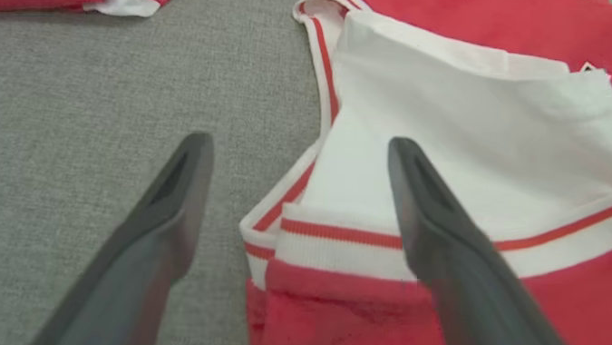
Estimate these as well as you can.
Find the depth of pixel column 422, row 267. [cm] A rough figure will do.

9 centimeters, roughly.

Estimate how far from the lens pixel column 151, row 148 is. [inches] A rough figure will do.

Maybe 7 inches.

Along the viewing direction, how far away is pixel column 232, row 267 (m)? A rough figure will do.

It's about 0.15 meters away.

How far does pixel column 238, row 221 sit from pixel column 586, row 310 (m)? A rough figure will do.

Close to 0.13 meters.

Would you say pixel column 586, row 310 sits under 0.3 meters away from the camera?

Yes

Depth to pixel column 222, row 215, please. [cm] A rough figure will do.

About 16 centimeters from the camera.

